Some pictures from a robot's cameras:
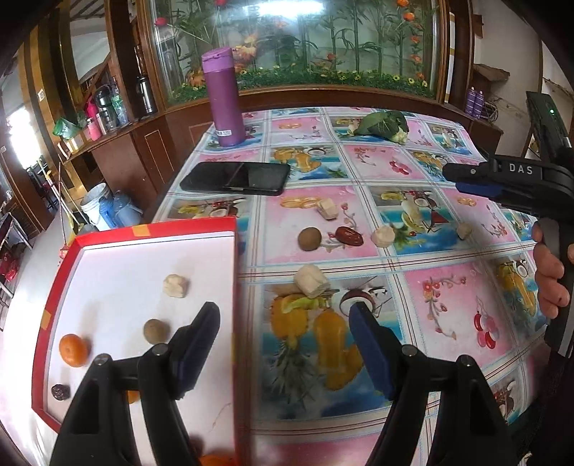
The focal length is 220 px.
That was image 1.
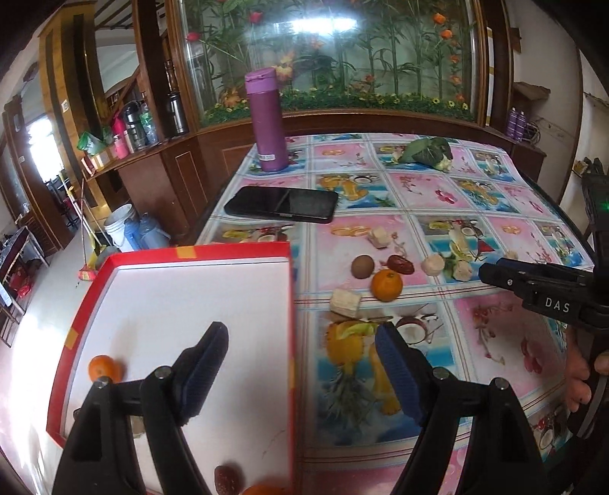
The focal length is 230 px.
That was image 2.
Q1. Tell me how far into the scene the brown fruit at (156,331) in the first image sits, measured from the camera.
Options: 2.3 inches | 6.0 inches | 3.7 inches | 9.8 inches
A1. 6.0 inches

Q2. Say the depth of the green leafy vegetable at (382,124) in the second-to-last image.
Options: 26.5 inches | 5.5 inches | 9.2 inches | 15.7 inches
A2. 15.7 inches

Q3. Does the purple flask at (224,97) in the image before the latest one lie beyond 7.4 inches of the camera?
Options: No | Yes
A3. Yes

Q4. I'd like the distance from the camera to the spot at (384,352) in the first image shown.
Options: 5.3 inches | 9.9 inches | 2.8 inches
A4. 2.8 inches

